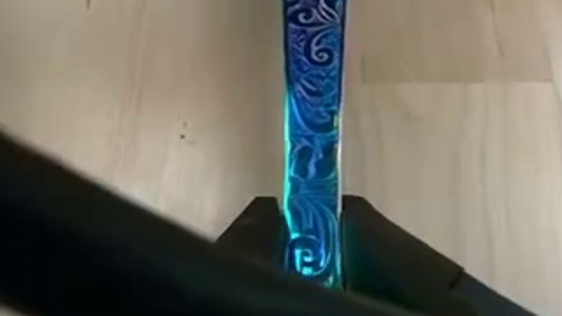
How much distance lies between the spot at (190, 35) and the spot at (552, 141), point to point?
(A) 2.2 inches (B) 3.2 inches (C) 4.6 inches
B
Camera-to-spot at (260, 141) range?
(A) 4.8 inches (B) 2.2 inches
A
Of the two, the spot at (190, 35) and the spot at (561, 315), which is closest to the camera?
(A) the spot at (190, 35) (B) the spot at (561, 315)
B
How far into the scene is the spot at (552, 141), counting from the camera?
(A) 2.3 inches (B) 4.8 inches
B
How far is the spot at (57, 141) from me, looking through this camera?
(A) 2.7 inches (B) 15.3 inches (C) 4.8 inches (D) 8.6 inches
C
How far is the spot at (260, 141) to the spot at (197, 158)?
0.5 inches.
Where along the depth axis is the spot at (197, 158), counting from the camera?
(A) 0.5 inches (B) 4.7 inches (C) 1.0 inches (D) 2.2 inches
B
